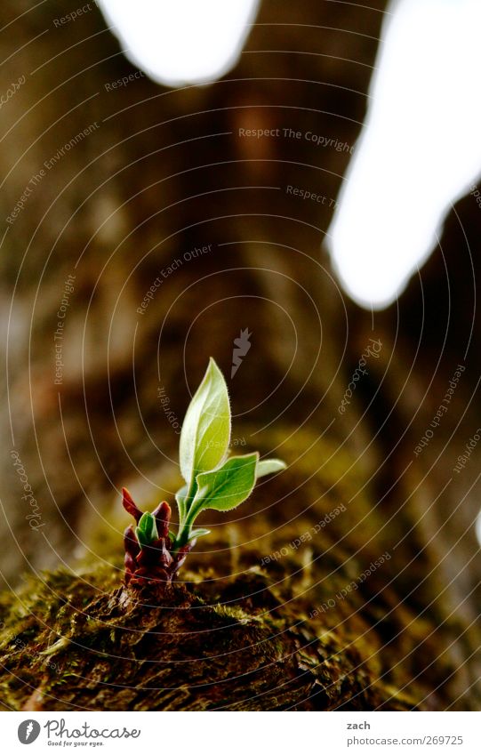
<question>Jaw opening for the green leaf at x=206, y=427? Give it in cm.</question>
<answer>Around 1.0 centimeters, I'd say.</answer>
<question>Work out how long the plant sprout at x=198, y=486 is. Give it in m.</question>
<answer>0.045 meters end to end.</answer>
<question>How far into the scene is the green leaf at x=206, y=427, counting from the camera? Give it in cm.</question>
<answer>Depth: 15.1 centimeters.</answer>
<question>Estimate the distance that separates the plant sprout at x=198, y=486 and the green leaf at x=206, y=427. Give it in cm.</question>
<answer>I'd say 1.3 centimeters.</answer>
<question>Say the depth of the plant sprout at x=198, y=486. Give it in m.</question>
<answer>0.152 meters.</answer>
